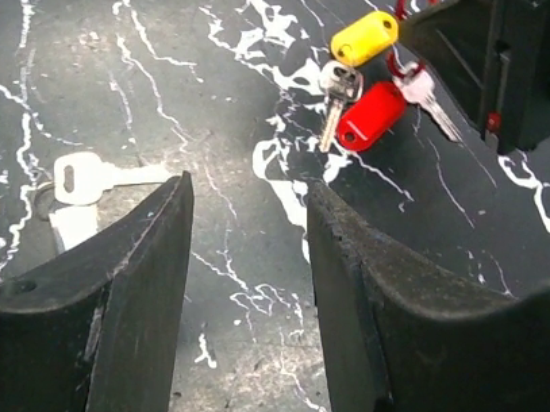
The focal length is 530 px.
To crop away whatever lies beyond the silver key at pixel (418,87), on the side opposite the white key at pixel (84,177), which edge of the image would you trim, left or right?
Answer:
right
Suppose the yellow-headed key at pixel (366,37) is dragged straight away from the white key at pixel (84,177). Which way does it move in the camera's view, left or right?
Answer:
right
